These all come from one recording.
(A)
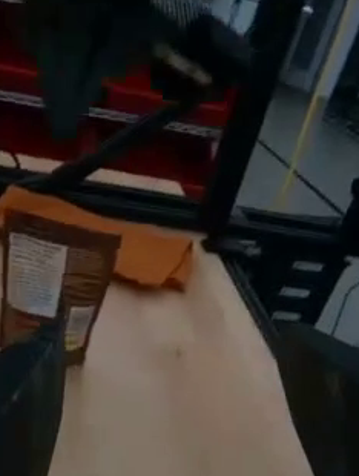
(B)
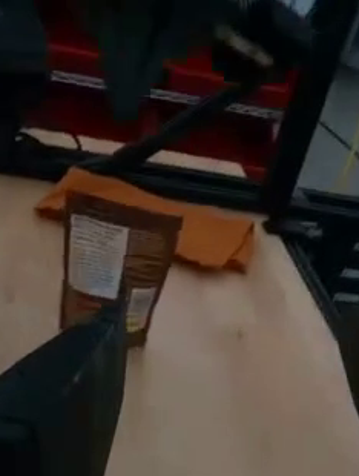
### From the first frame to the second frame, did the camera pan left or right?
left

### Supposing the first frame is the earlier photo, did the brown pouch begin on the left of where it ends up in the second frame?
yes

